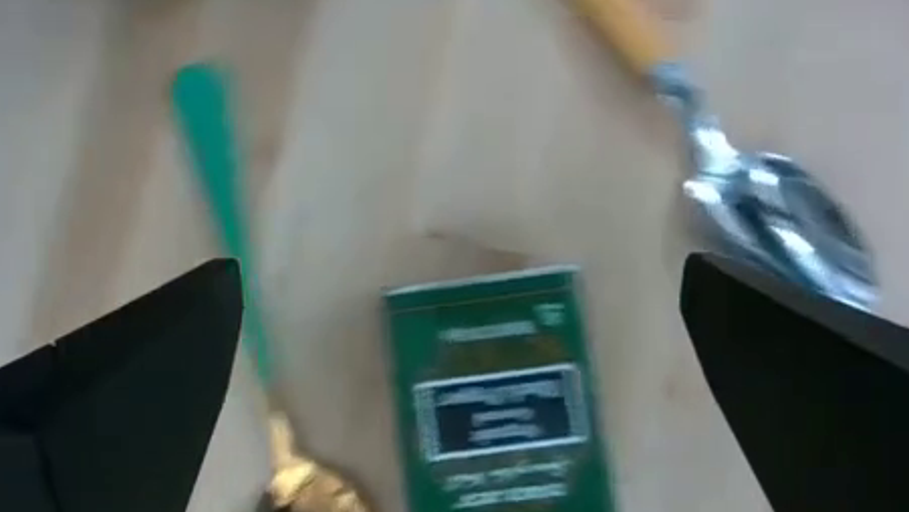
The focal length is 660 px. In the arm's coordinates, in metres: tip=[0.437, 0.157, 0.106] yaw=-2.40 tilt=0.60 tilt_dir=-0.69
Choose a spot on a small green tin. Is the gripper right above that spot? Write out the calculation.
Small green tin: pixel (496, 408)
Spot straight below the gripper: (480, 313)
Error right in the image: about 0.004 m
Error up in the image: about -0.025 m
Image right, in the arm's axes = (cos(yaw), sin(yaw)) = (cos(-2.40), sin(-2.40)) = (-0.737, -0.675)
Image up, in the arm's axes = (-sin(yaw), cos(yaw)) = (0.675, -0.737)
Move = error right * image right + error up * image up = 0.004 * (-0.737, -0.675) + (-0.025) * (0.675, -0.737) = (-0.020, 0.016) m
New position = tip + move = (0.437, 0.157) + (-0.020, 0.016) = (0.417, 0.173) m
Distance to move = sqrt((-0.020)^2 + 0.016^2) = 0.026 m
Lined up (within 0.02 m)? 0.026 >= 0.02, so no
